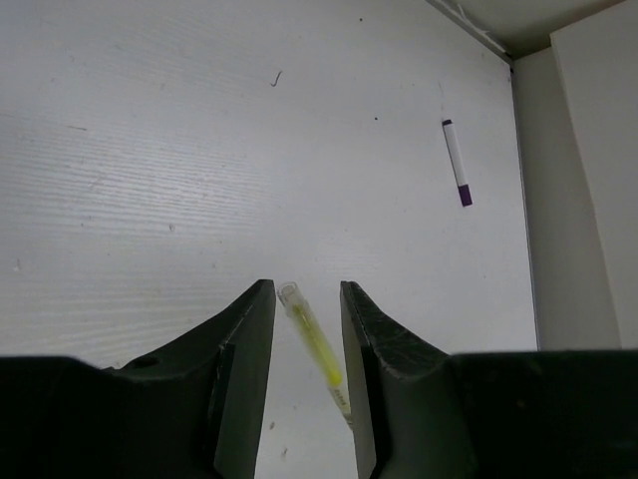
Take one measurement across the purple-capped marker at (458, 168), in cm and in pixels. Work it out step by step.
Real size ~ 12.3 cm
Endpoints: (446, 119), (468, 206)
Size in pixels = sqrt((468 - 446)**2 + (206 - 119)**2) = 90 px
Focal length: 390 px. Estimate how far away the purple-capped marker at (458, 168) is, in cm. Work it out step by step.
Depth = focal length * real size / size in pixels = 390 * 12.3 / 90 = 53.3 cm
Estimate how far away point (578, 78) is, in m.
0.673
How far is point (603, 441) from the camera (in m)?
0.030
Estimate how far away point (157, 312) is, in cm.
25.9
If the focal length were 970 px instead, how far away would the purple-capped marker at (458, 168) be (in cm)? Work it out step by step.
Depth = focal length * real size / size in pixels = 970 * 12.3 / 90 = 132.6 cm
